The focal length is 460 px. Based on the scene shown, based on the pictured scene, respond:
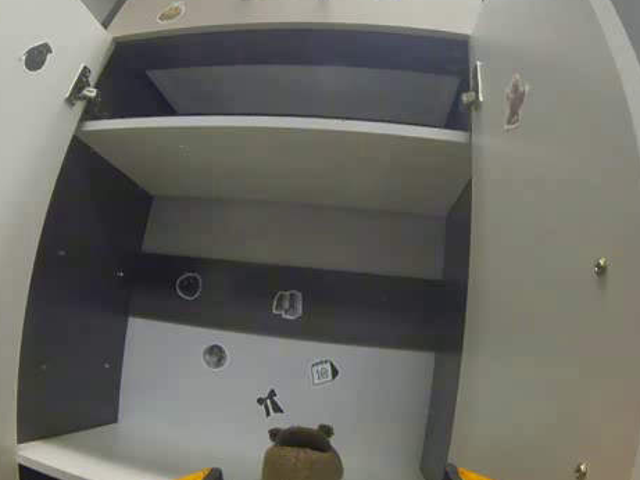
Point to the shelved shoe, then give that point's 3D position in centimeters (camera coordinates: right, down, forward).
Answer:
[300, 473], at (-2.0, 24.4, 35.7)

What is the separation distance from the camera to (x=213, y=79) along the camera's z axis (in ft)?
1.997

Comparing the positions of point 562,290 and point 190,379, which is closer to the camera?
point 562,290

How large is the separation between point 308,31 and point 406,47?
12.3cm

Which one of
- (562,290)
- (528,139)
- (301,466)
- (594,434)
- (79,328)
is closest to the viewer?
(594,434)

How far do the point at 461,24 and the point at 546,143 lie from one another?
33.9cm

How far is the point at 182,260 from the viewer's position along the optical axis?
0.690 meters

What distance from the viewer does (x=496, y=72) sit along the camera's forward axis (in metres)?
0.350

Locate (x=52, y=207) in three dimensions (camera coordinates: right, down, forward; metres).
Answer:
(-0.312, -0.052, 0.451)

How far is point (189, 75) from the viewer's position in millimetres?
596

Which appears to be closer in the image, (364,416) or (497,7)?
(497,7)

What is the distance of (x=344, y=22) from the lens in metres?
0.481

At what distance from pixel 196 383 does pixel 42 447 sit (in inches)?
10.84

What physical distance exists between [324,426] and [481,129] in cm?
48.6

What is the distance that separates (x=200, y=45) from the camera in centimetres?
52.9

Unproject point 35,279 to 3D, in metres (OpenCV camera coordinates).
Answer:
(-0.321, 0.040, 0.425)

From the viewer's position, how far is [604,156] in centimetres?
16.8

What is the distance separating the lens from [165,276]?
2.241 feet
